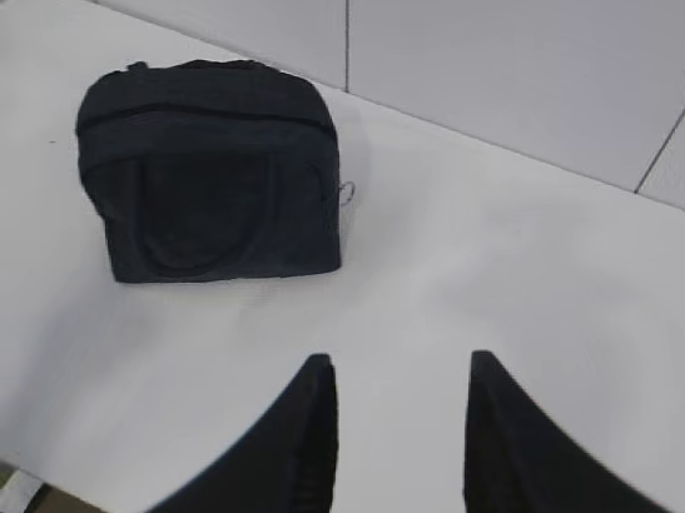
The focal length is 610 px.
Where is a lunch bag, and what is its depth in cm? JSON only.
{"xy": [208, 170], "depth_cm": 54.1}
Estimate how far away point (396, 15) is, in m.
0.75
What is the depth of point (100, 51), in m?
0.89
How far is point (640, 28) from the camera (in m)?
0.63
